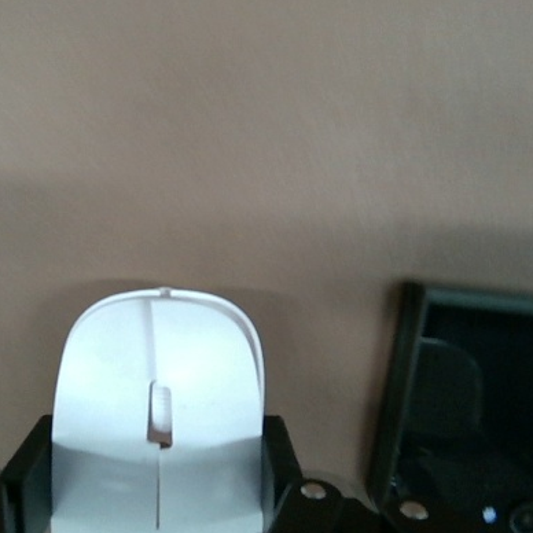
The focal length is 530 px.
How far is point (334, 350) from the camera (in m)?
0.18
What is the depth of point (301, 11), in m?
0.16
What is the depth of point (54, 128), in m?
0.17
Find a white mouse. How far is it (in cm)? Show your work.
Pixel: (157, 419)
Edge pixels: (52, 436), (259, 438)
Span in the image = √((259 - 52)² + (438 - 436)²) = 207 px
True span ≈ 5.5 cm
Distance from the camera = focal length · true span / span in the image = 530 · 5.5 / 207 = 14.1 cm
